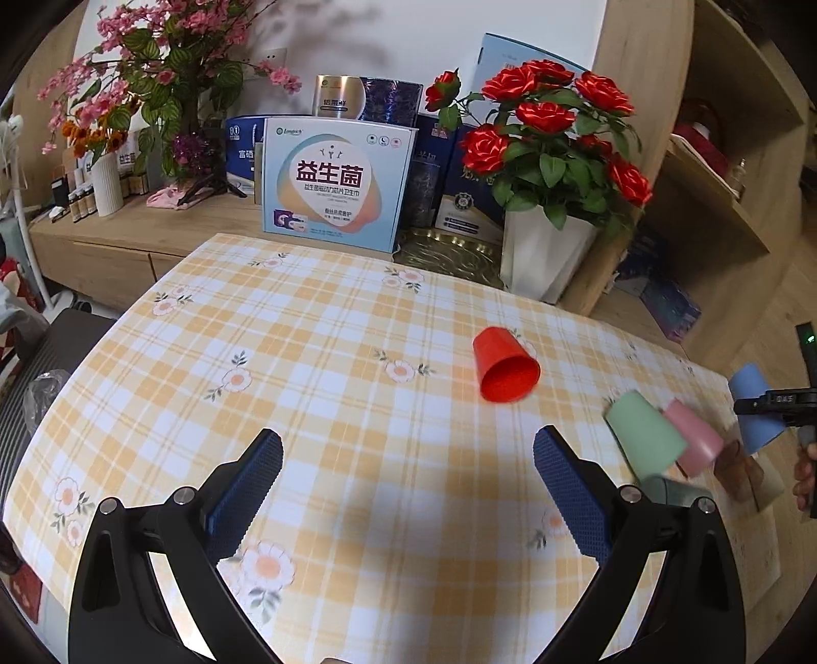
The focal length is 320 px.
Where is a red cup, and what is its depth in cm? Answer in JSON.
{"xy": [509, 372], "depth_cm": 34.0}
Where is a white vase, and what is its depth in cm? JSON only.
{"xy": [540, 257], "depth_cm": 46.7}
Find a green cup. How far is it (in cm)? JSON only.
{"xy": [651, 443], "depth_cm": 24.7}
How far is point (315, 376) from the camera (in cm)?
30.4
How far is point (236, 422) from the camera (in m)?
0.244
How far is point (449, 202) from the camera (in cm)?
67.4
